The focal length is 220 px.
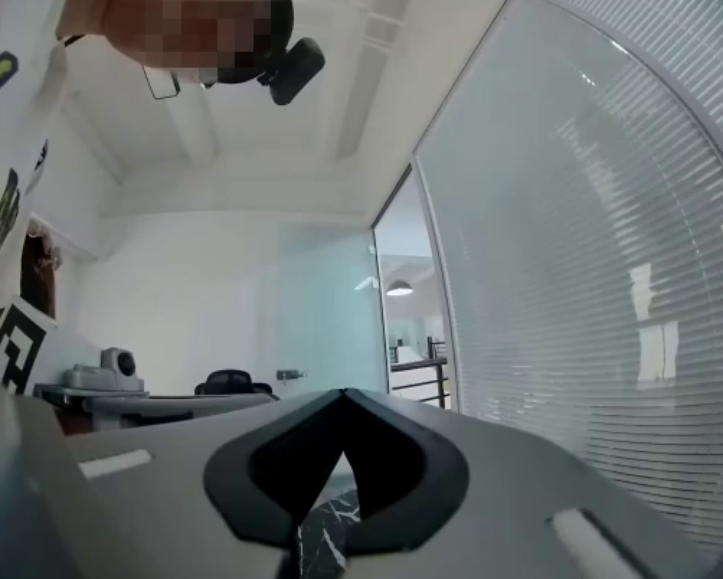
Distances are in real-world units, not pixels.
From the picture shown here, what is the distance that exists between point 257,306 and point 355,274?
0.918m

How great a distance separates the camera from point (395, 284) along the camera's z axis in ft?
7.935

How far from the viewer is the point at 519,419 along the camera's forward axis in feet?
2.033

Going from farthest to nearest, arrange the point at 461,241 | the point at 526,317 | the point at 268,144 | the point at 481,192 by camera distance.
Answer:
the point at 268,144 → the point at 461,241 → the point at 481,192 → the point at 526,317

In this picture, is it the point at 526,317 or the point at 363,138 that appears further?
the point at 363,138

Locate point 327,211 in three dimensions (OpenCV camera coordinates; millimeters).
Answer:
(-345, -812, 2130)

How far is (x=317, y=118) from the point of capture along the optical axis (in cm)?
195.9

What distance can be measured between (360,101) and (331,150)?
2.208 ft

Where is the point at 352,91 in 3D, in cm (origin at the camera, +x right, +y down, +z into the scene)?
(-6.5, -195.6, 167.5)

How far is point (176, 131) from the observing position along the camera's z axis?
60.96 inches

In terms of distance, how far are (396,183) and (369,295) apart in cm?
100.1

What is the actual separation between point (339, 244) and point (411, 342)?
1.284 metres

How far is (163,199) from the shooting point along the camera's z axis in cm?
166.3

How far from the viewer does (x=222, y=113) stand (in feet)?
5.335

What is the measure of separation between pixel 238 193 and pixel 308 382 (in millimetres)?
1957

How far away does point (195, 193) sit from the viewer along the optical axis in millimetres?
1785

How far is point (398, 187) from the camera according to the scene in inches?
63.03

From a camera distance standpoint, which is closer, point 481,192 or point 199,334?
point 481,192

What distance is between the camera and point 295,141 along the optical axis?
2.205 m

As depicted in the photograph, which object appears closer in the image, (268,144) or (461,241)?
(461,241)

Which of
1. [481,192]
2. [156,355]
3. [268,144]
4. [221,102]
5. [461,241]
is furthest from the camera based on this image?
[268,144]

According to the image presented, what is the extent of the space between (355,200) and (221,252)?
147.0cm

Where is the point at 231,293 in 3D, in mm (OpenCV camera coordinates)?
(-1098, 36, 1645)
